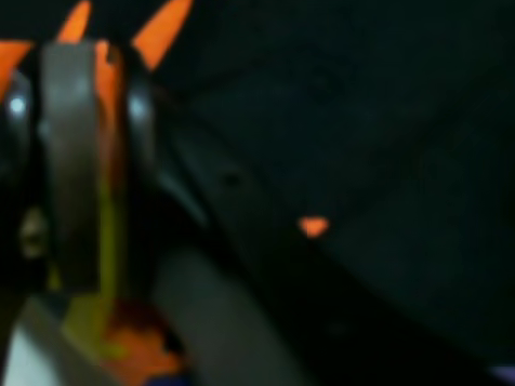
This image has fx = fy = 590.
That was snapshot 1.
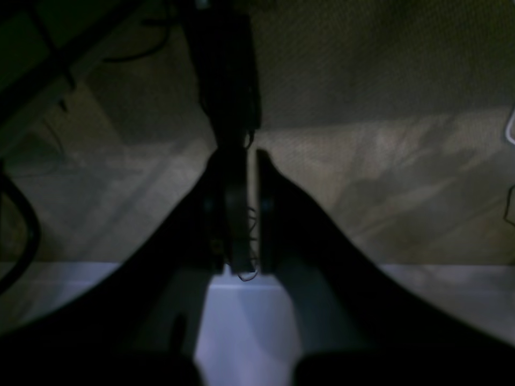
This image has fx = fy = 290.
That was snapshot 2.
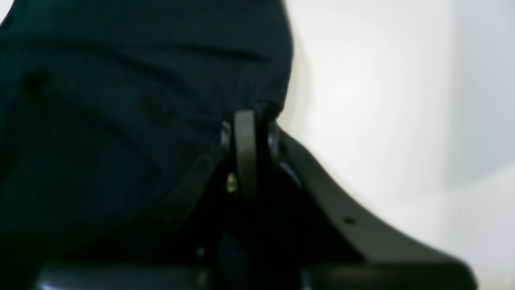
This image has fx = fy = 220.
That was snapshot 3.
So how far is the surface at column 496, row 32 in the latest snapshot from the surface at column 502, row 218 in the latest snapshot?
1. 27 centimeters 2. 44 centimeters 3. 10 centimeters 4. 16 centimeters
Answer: 3. 10 centimeters
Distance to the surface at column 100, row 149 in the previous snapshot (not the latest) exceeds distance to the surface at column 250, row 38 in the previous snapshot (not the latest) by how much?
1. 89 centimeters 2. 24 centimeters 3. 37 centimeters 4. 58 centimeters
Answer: 2. 24 centimeters
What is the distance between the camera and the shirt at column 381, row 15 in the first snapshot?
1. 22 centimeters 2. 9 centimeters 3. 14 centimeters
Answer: 3. 14 centimeters
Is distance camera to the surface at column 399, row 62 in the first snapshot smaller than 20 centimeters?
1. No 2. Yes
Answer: 2. Yes
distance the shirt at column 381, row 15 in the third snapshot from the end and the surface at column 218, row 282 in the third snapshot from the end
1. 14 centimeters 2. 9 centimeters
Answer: 2. 9 centimeters
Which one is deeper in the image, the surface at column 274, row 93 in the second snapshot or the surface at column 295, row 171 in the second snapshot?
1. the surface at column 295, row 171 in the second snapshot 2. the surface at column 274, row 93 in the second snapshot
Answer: 1. the surface at column 295, row 171 in the second snapshot
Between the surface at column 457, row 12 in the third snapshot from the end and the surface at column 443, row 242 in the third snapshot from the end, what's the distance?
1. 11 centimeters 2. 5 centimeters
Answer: 2. 5 centimeters
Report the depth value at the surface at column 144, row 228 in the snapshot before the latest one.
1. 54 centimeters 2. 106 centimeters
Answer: 2. 106 centimeters
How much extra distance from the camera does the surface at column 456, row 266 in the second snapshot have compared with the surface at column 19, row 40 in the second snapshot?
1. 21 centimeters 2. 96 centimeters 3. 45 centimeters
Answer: 2. 96 centimeters
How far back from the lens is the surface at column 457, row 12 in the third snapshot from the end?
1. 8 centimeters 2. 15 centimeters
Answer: 2. 15 centimeters
